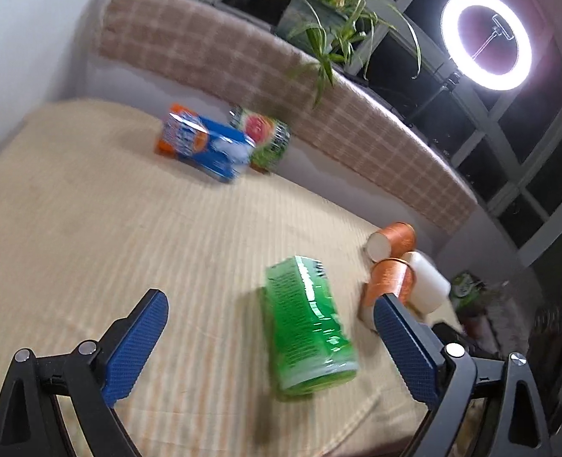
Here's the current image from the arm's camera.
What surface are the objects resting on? They are on a light brown tabletop that looks like wood.
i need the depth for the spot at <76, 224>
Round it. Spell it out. eighteen centimetres
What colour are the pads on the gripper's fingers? Dark blue
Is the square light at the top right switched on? It's on, but it's ring-shaped.
